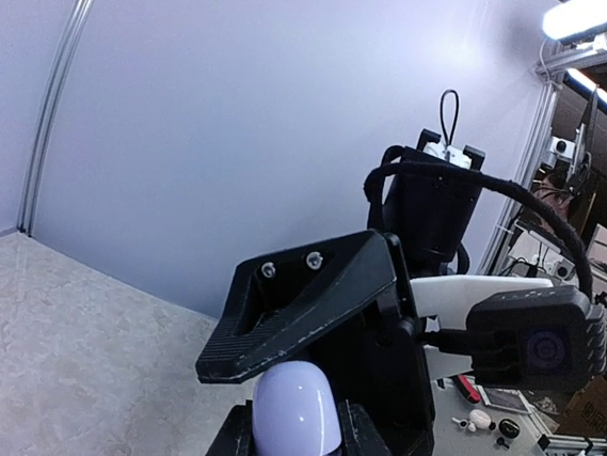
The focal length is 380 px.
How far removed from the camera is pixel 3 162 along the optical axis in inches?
24.03

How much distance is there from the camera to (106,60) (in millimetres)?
680

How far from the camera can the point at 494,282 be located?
145mm

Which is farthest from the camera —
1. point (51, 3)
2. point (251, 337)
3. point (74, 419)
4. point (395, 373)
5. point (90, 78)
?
point (90, 78)

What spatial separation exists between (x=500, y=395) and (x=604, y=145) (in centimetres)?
449.8

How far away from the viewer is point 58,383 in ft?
1.228

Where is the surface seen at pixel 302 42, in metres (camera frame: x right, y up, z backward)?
(0.000, 0.360, -0.672)

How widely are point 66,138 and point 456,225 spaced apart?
821mm

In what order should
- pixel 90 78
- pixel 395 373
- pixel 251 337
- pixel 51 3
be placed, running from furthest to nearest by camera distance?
pixel 90 78 → pixel 51 3 → pixel 395 373 → pixel 251 337

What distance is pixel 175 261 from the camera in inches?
29.99

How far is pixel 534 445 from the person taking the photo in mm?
581

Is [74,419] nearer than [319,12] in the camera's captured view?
Yes

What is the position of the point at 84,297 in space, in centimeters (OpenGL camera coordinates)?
(-38.6, -12.2, -58.2)

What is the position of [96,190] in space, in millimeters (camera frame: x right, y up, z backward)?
(-450, 83, -736)

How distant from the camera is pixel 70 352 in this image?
1.436ft

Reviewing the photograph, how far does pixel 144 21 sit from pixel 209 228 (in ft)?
1.526

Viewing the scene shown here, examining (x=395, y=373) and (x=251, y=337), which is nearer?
(x=251, y=337)

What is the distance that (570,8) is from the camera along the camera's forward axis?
476mm

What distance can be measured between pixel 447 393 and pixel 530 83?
688 millimetres

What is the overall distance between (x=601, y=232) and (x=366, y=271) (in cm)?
492.1

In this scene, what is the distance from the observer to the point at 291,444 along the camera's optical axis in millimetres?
68

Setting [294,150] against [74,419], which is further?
[294,150]

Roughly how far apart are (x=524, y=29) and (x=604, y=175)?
4570 mm
